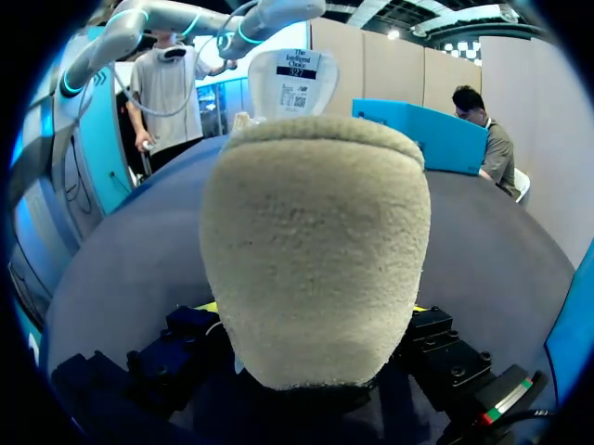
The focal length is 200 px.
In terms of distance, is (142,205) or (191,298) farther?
(142,205)

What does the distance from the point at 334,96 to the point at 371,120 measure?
1533 millimetres

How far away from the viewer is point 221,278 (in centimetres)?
5.4

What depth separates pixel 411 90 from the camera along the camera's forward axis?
5.376 ft

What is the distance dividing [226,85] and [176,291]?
7.025 ft

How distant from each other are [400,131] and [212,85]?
6.671 feet

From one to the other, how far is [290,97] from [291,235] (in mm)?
148

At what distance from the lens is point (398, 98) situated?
5.587 ft

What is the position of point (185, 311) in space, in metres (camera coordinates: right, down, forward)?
(-0.059, 0.039, 0.072)

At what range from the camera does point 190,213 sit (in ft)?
0.78

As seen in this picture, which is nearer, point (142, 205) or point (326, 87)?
point (326, 87)

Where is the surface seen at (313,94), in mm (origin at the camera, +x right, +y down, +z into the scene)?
(2, -111, 134)

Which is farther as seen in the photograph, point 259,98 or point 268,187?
point 259,98

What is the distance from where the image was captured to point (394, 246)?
0.05m

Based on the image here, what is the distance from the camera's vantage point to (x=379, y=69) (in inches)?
58.59

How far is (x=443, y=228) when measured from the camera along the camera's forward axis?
0.665 ft

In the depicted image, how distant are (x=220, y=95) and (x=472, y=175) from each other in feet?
7.12

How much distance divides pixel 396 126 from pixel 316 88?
299mm

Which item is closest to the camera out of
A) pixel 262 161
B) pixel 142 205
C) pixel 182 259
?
pixel 262 161

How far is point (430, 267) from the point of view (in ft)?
0.51

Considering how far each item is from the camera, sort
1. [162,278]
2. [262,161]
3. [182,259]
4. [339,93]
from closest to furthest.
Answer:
[262,161]
[162,278]
[182,259]
[339,93]

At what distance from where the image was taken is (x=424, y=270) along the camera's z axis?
154 millimetres

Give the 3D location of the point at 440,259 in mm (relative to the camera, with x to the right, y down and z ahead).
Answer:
(130, 31, 163)
